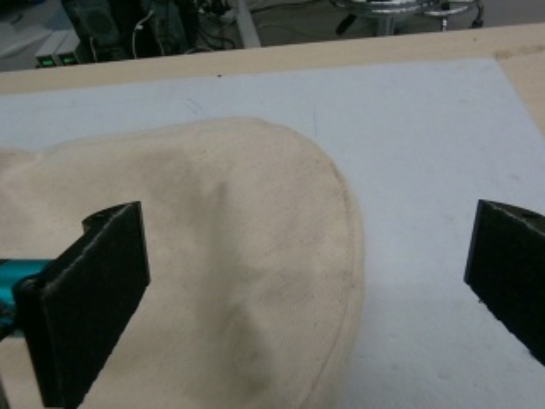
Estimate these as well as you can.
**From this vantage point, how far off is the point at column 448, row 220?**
18.0 centimetres

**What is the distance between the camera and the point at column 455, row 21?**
131.8 centimetres

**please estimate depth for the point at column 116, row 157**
16.9 centimetres

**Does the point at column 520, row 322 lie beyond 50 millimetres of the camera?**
yes

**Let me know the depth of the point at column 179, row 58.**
34.2 centimetres

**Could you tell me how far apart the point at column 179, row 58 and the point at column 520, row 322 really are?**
33.8 centimetres

